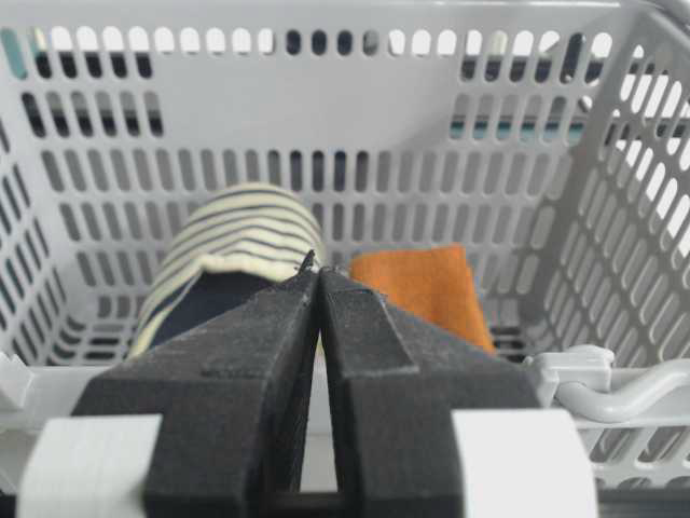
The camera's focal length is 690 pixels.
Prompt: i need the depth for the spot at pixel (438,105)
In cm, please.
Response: 46.0cm

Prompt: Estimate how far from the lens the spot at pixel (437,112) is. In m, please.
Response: 0.464m

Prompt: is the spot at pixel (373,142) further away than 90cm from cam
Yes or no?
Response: no

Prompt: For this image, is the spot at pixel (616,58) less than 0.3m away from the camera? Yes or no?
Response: no

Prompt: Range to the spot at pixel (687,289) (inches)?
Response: 13.5in

